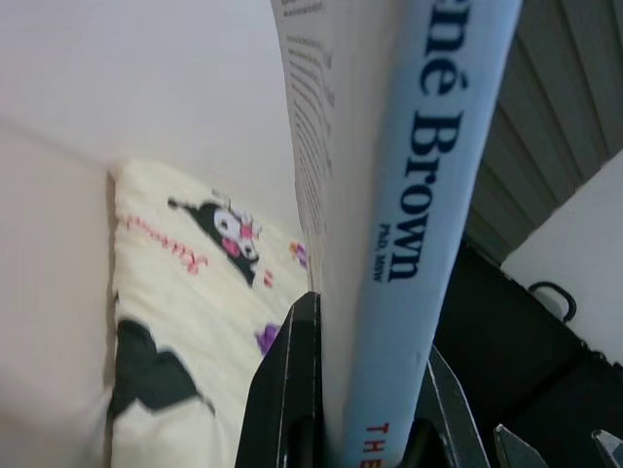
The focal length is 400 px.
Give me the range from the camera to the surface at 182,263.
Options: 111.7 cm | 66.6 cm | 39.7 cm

66.6 cm

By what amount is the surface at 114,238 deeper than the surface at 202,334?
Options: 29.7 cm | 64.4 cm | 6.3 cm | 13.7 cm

13.7 cm

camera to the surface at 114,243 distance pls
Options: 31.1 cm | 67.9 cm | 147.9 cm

67.9 cm

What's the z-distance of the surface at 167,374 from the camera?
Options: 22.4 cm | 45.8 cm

45.8 cm

